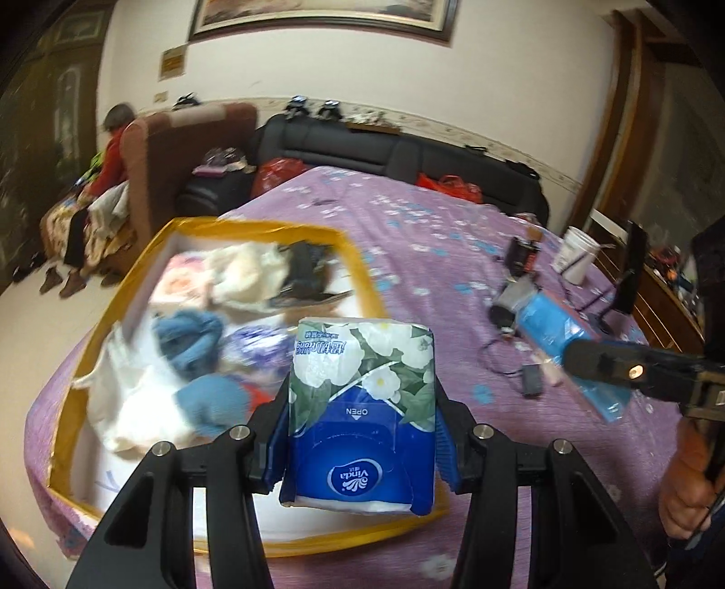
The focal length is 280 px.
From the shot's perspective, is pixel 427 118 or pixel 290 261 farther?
pixel 427 118

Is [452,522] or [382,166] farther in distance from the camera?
[382,166]

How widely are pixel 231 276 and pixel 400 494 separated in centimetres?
22.9

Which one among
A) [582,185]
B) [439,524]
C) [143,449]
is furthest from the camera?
[582,185]

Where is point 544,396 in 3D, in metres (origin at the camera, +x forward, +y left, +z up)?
(0.243, -0.198, -0.099)

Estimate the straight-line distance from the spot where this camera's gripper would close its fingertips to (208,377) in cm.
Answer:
9.2

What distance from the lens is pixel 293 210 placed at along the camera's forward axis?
1.515 feet

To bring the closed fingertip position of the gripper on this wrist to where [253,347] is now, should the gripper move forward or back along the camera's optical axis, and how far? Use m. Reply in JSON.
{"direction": "forward", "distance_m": 0.057}

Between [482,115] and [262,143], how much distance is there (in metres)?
1.395

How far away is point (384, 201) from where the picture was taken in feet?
1.936

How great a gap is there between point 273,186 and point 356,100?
0.853 metres

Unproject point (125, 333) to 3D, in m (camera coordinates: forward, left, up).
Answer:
(0.175, 0.203, -0.025)

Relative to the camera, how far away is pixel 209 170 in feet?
3.784

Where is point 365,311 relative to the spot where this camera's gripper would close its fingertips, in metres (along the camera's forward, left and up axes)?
(0.128, -0.004, 0.028)

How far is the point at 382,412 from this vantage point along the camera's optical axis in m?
0.087

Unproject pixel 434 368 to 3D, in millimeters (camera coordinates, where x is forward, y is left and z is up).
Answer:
(95, -26, -23)

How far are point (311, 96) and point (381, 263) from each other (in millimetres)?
1725

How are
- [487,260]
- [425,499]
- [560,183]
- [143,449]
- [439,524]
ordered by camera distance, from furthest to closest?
1. [560,183]
2. [487,260]
3. [439,524]
4. [143,449]
5. [425,499]

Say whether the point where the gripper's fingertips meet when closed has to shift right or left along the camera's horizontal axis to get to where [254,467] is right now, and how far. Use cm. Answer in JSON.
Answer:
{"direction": "left", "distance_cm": 3.0}

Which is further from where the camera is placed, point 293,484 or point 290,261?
point 290,261

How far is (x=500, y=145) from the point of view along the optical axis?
4.768 ft

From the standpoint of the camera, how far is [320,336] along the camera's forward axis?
0.101 meters

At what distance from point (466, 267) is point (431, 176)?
1204 millimetres

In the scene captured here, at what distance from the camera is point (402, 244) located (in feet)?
1.416

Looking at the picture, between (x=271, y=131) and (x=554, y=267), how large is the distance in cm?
161.8

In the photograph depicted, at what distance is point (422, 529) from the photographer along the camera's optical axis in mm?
134

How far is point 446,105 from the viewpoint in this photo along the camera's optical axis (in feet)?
4.478
